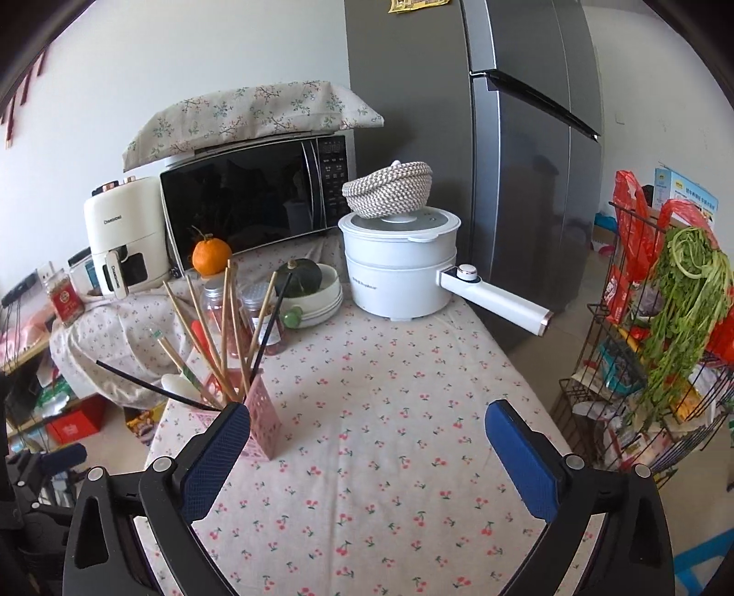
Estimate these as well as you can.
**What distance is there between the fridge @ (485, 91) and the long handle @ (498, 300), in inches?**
Close to 17.2 inches.

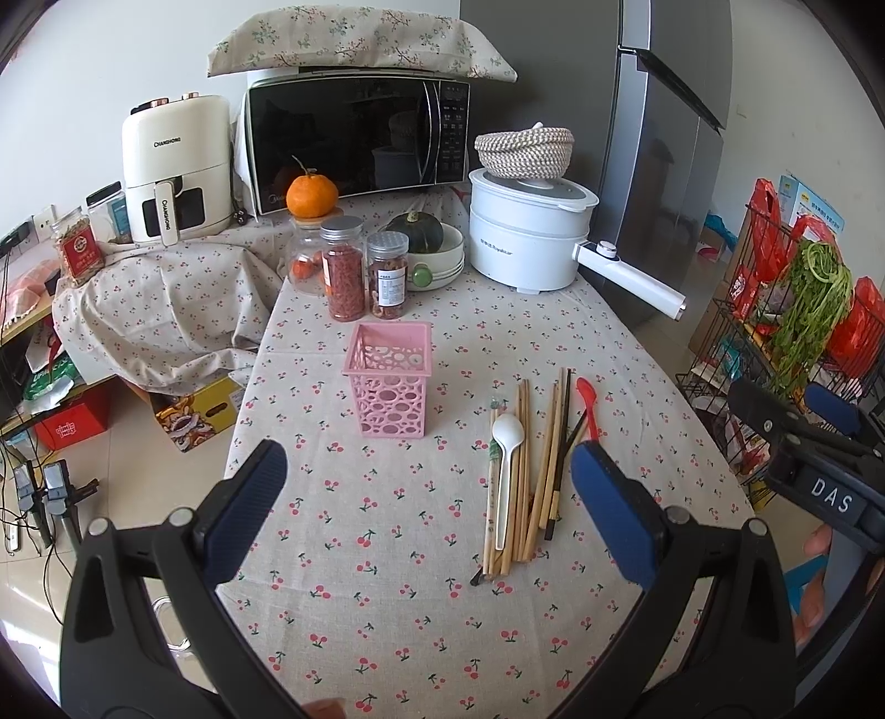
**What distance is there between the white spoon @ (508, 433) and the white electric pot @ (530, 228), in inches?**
Close to 12.8 inches.

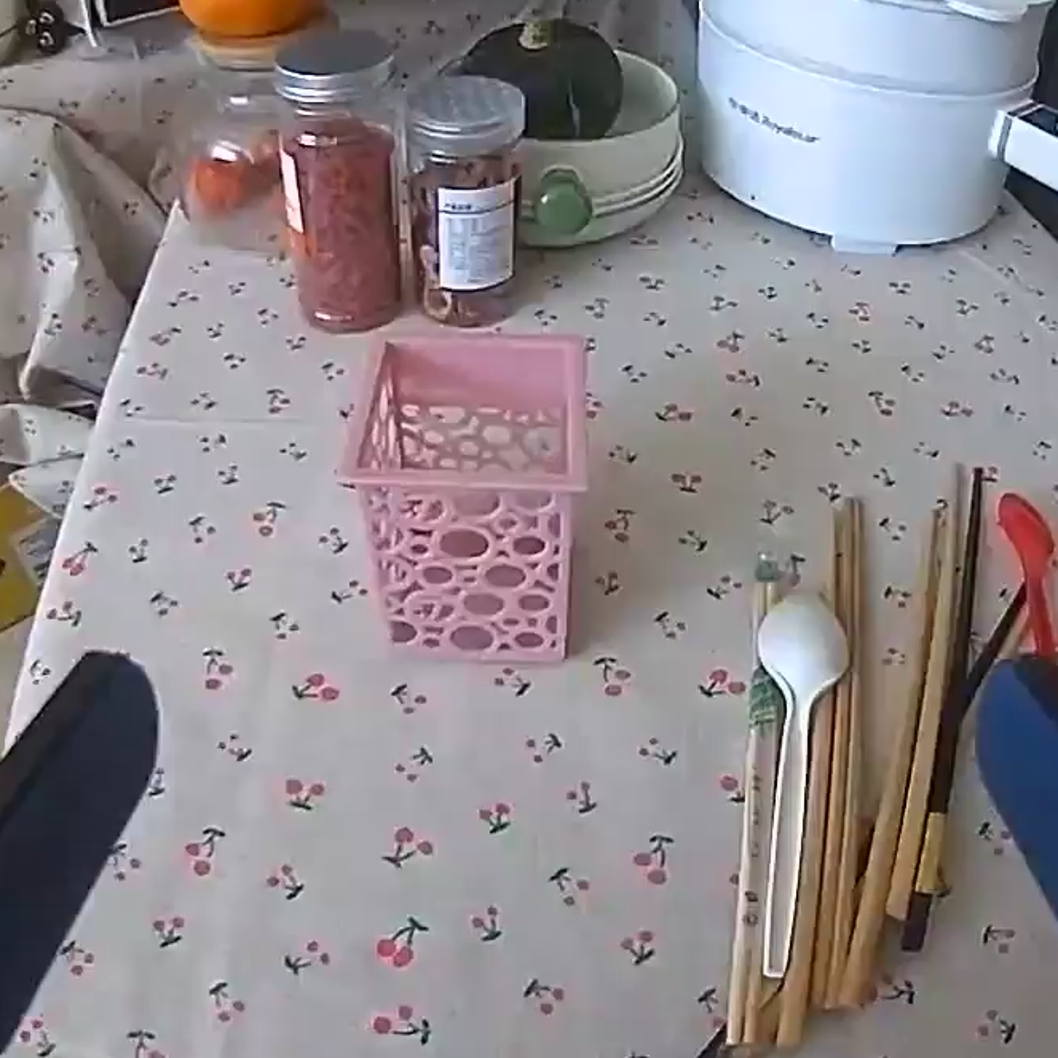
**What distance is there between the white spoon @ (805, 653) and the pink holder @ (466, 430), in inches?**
Close to 6.0 inches.

